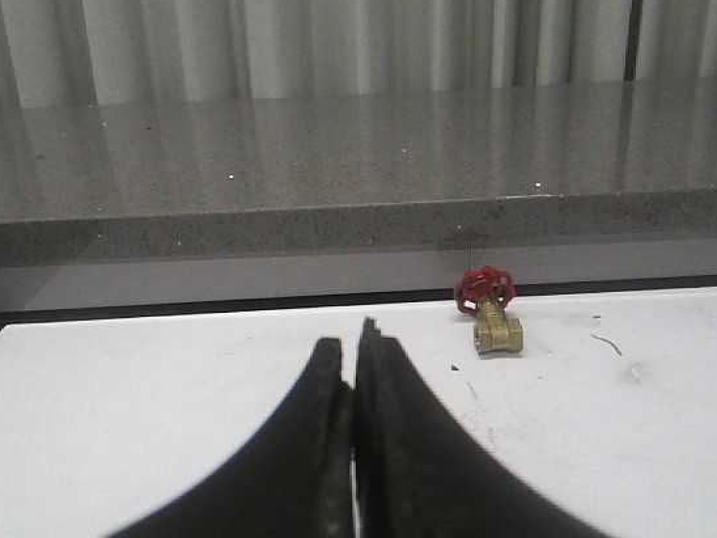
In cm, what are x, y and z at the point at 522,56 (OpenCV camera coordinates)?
(29.5, -38.1, 114.0)

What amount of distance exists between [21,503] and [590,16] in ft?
3.63

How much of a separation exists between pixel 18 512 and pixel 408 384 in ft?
1.17

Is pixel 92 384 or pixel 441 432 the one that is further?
pixel 92 384

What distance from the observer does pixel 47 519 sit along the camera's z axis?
36.5 centimetres

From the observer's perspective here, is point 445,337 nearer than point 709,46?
Yes

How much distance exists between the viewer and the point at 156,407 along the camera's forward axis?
1.495 feet

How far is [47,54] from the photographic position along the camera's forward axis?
43.21 inches

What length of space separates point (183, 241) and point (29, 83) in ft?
2.43

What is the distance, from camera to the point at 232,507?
6.7cm

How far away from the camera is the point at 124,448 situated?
16.42 inches

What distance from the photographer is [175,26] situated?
109.5cm

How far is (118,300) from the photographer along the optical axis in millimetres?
590

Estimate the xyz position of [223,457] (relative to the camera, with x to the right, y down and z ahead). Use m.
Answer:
(-0.083, 0.116, 0.404)

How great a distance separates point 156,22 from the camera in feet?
3.62

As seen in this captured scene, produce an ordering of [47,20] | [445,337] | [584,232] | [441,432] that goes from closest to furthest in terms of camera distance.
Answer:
1. [441,432]
2. [445,337]
3. [584,232]
4. [47,20]

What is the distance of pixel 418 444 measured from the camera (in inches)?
3.20

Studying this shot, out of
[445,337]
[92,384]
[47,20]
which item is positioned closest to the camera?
[92,384]

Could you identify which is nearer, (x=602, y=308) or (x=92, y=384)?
(x=92, y=384)

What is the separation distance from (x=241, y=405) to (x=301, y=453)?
15.24 inches

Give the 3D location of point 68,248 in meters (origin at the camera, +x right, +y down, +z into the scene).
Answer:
(-0.253, -0.019, 0.564)

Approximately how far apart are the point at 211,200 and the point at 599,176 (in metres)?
0.36

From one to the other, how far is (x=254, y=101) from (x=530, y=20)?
0.51 meters
